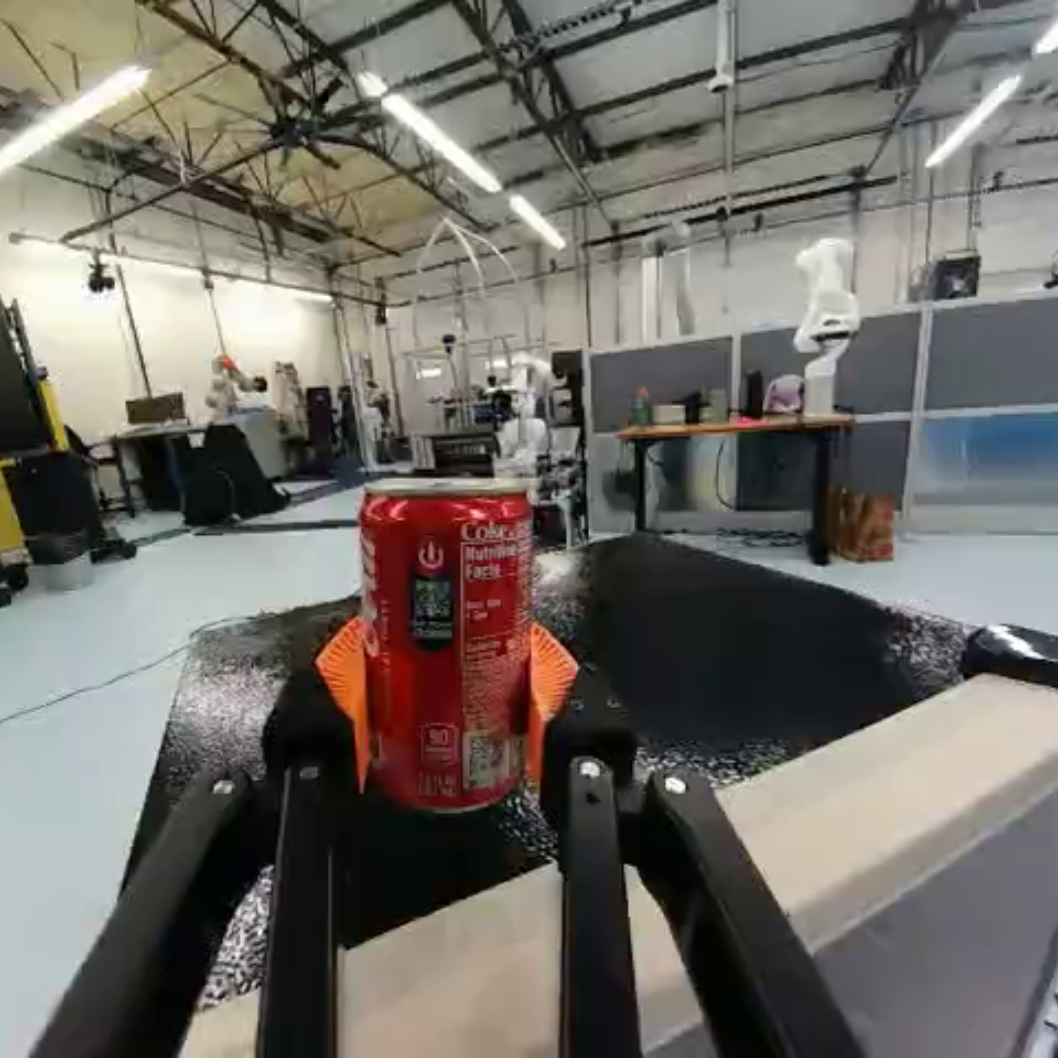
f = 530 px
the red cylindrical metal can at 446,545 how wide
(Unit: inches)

2.1

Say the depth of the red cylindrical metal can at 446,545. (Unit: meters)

0.158

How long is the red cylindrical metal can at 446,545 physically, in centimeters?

10.6

